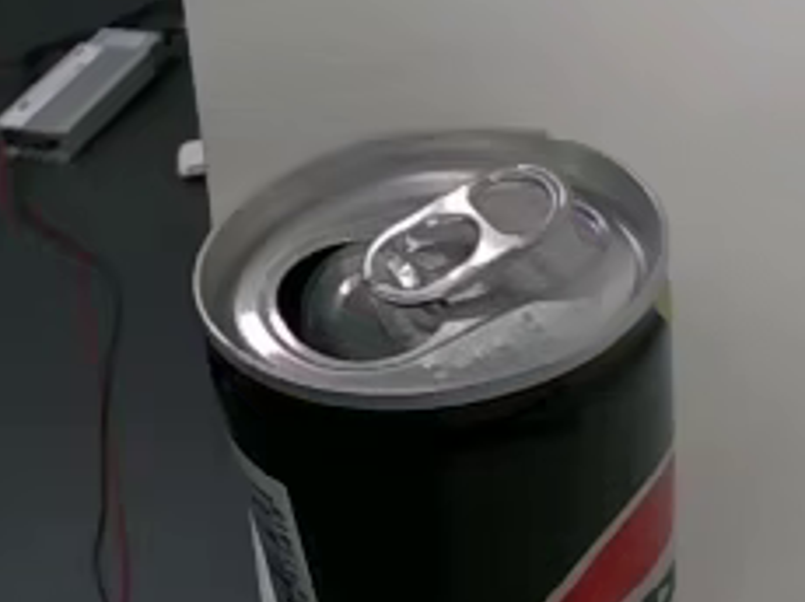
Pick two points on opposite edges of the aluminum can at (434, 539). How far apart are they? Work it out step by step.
Real size: about 4.9 cm
Edges: (259, 548), (675, 528)
Size in the image = sqrt((675 - 259)^2 + (548 - 528)^2) = 416 px
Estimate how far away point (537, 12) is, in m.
0.440
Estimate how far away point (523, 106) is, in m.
0.391
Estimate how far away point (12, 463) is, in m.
1.584
